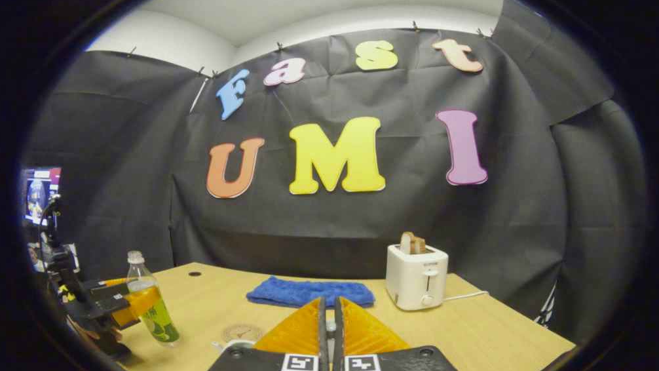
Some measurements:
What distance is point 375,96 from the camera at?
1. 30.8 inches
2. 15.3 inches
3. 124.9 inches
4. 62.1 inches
1
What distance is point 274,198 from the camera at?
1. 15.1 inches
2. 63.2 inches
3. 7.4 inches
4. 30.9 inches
4
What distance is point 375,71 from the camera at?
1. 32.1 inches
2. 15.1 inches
1
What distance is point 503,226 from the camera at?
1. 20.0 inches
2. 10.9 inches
1
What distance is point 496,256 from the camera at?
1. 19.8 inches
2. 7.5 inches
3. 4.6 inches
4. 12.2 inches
1
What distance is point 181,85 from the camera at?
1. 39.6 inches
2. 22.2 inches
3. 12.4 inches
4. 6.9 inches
1
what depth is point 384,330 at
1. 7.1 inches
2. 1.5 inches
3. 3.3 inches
3
